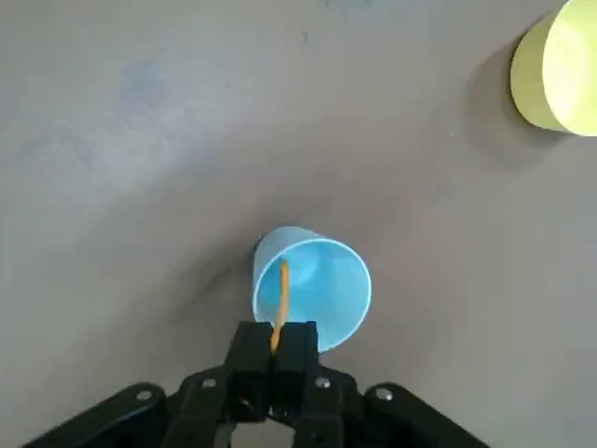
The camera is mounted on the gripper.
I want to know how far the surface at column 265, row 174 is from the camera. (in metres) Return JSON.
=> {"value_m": 0.283}
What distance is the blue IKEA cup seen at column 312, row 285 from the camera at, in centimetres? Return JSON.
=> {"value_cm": 29.5}
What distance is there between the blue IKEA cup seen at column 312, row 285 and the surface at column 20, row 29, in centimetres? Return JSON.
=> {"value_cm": 26.2}
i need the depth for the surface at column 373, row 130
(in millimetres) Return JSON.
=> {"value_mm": 302}
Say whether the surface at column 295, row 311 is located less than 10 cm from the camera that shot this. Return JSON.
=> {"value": false}
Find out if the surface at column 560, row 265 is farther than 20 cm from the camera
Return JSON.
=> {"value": true}
